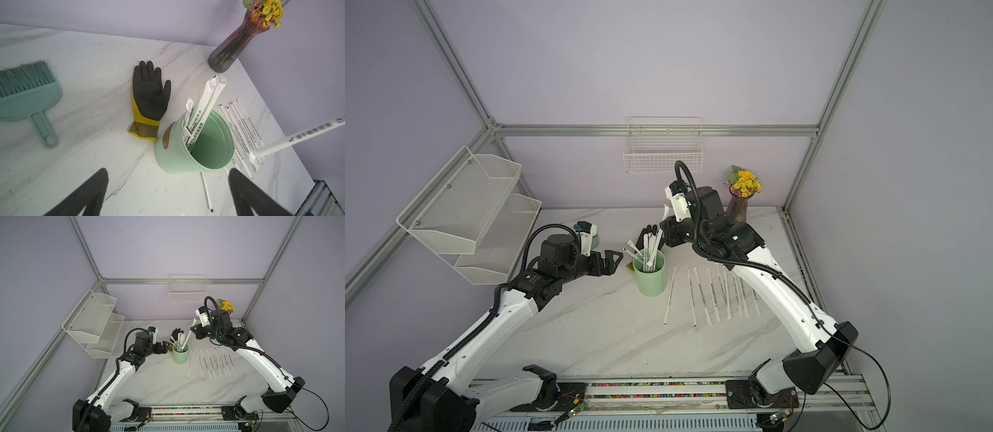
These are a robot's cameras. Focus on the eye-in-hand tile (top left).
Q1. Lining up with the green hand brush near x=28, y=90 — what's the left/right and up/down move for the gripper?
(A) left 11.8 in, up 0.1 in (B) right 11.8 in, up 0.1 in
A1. A

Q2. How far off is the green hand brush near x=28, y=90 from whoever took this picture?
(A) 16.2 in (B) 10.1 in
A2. B

